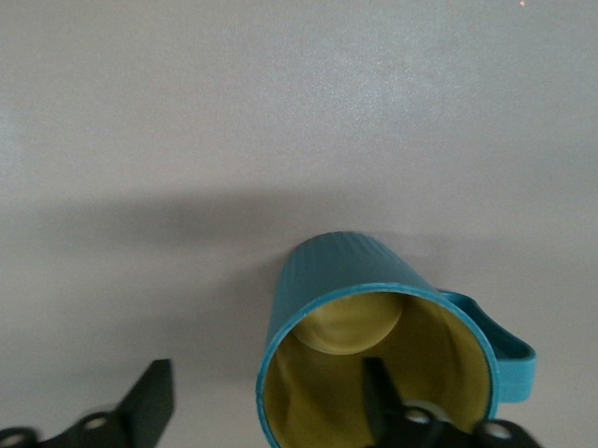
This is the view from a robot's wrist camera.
Query: From the camera's perspective, should a hand pushing the small teal handle at column 517, row 358 sideways away from the gripper start on its left or right side?
Result: left
Query: If the teal cup at column 325, row 290 started tipping sideways toward the small teal handle at column 517, row 358, which side of the teal cup at column 325, row 290, right or left as the camera sees it, would need a brace?
Result: right
